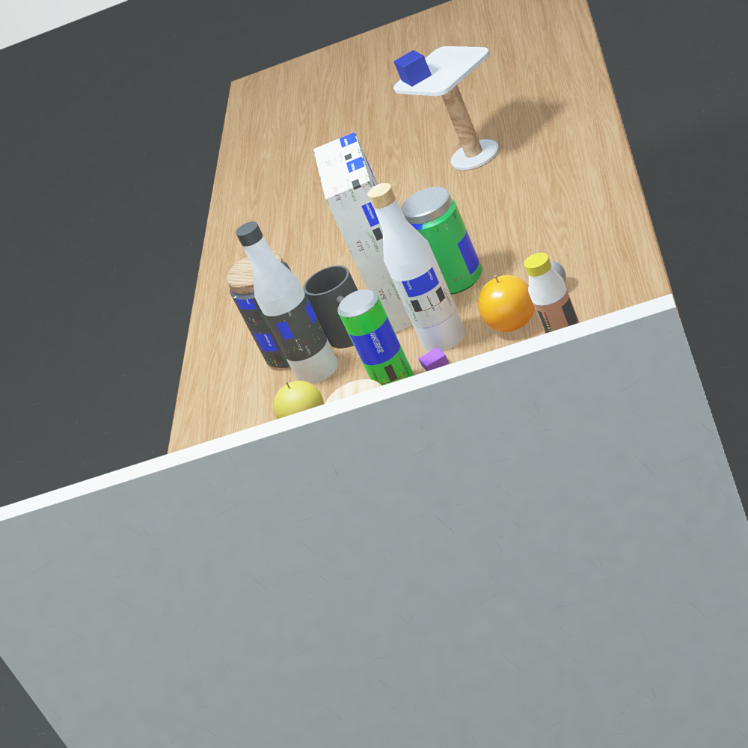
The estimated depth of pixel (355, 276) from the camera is 2.26 m.
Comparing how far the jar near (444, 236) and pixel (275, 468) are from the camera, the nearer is pixel (275, 468).
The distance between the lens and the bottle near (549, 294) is 1.87 m.
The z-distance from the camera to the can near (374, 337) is 1.94 m.
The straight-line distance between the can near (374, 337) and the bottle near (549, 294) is 0.22 m.
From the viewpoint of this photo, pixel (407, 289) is 1.98 m away.
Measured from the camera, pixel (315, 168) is 2.59 m away.
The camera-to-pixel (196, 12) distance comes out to 5.97 m.
